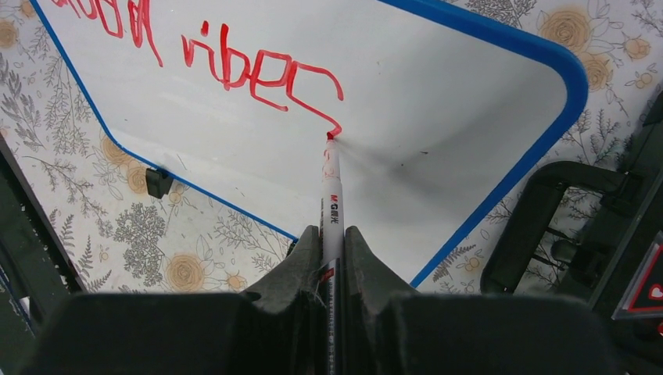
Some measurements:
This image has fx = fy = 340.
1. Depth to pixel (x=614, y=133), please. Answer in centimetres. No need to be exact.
28 centimetres
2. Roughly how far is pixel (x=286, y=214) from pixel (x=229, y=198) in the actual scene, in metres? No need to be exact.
0.06 metres
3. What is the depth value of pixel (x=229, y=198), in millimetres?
287 millimetres
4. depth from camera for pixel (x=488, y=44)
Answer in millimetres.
111 millimetres
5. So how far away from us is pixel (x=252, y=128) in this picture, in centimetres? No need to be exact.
20 centimetres
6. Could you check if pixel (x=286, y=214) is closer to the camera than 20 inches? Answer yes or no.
yes
